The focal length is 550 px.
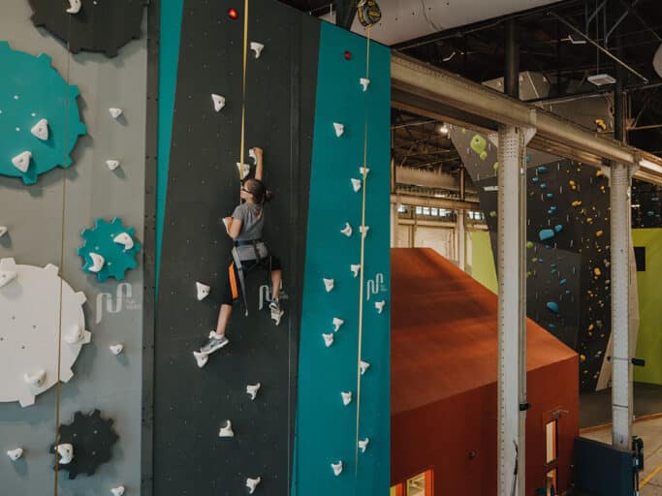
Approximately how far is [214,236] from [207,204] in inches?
7.0

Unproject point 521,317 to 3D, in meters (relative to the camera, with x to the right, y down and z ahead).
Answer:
(1.97, 0.72, 5.60)

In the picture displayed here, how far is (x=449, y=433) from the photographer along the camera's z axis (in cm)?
526

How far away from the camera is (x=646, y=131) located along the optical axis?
1722cm

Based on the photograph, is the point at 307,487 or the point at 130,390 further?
the point at 307,487

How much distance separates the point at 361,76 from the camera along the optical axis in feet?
12.6

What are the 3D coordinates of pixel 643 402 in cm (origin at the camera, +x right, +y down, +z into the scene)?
(702, 348, 1217)

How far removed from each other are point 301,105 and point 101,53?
125 cm

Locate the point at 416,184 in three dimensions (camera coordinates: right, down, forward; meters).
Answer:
(3.06, -2.27, 19.51)

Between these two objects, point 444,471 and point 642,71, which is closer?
point 444,471

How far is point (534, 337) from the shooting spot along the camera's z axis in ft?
25.3

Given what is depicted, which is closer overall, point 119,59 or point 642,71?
point 119,59

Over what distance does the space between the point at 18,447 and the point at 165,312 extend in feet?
2.77

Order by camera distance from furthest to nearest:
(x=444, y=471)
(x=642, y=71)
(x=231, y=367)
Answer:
(x=642, y=71), (x=444, y=471), (x=231, y=367)

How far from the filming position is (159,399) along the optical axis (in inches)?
110

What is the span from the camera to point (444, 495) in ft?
17.1

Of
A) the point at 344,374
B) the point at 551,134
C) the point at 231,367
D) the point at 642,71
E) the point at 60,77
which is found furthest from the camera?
the point at 642,71

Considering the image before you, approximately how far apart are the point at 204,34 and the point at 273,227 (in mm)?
1137

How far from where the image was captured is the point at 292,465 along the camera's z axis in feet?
11.2

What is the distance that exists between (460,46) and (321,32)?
25.6 ft

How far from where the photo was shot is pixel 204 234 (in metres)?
2.97

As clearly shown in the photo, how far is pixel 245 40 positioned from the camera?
315 cm

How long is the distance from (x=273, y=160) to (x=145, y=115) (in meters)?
0.81
